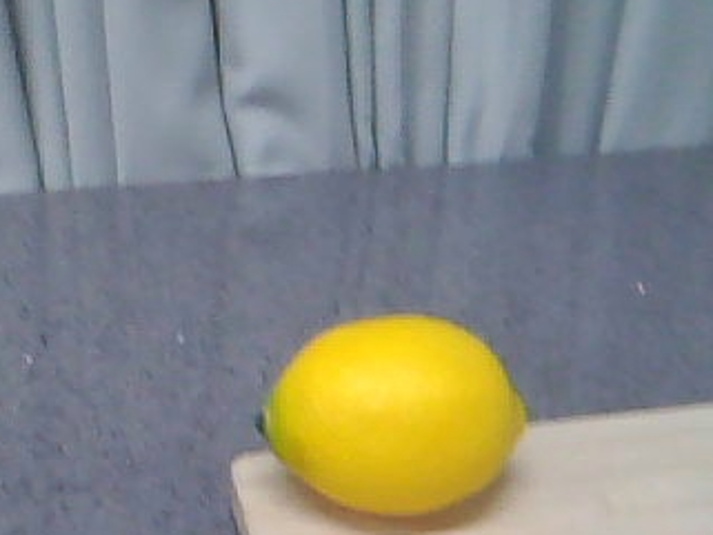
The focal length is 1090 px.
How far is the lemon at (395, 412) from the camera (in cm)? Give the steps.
True size ≈ 7.8 cm
Edge pixels: (298, 351), (496, 475)
Size in the image = sqrt((496 - 298)^2 + (475 - 351)^2) = 234 px
Depth = focal length * true size / size in the image = 1090 * 7.8 / 234 = 36.3 cm
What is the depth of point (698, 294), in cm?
58.1
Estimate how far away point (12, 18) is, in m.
0.644
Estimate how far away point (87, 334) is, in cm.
53.2
